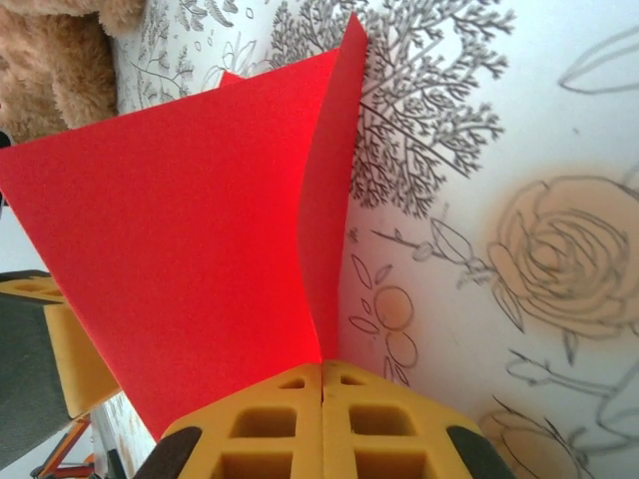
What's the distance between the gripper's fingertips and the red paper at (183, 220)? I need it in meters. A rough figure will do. My estimate: 0.05 m.
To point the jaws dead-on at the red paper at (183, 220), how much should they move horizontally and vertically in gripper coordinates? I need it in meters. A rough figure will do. It's 0.03 m to the left and 0.03 m up in the gripper's frame.
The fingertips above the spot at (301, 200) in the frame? No.
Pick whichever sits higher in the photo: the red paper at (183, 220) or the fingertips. In the photo, the red paper at (183, 220) appears higher than the fingertips.
